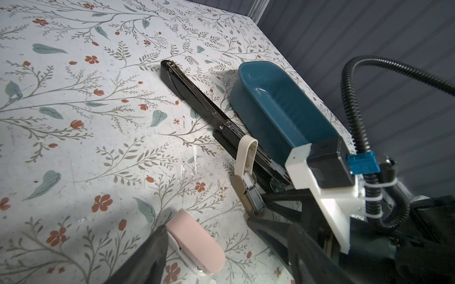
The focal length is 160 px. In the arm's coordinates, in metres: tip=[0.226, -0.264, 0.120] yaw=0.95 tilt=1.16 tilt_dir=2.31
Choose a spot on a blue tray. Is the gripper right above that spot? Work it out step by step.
Blue tray: pixel (282, 118)
Spot straight below the gripper: (192, 247)
Gap right in the image ≈ 0.196 m
Gap up in the image ≈ 0.254 m
Image right, in the arm's axes = (cos(yaw), sin(yaw)) = (cos(0.95), sin(0.95)) = (0.582, 0.813)
Image up, in the arm's axes = (-sin(yaw), cos(yaw)) = (-0.813, 0.582)
Move = gap right × image right + gap up × image up = 0.196 × (0.582, 0.813) + 0.254 × (-0.813, 0.582) = (-0.092, 0.307) m
Target = tip + move = (0.226, -0.264) + (-0.092, 0.307) = (0.134, 0.043) m
Length of the move = √((-0.092)² + 0.307²) = 0.320 m
Lined up (within 0.02 m)? 0.320 ≥ 0.02, so no
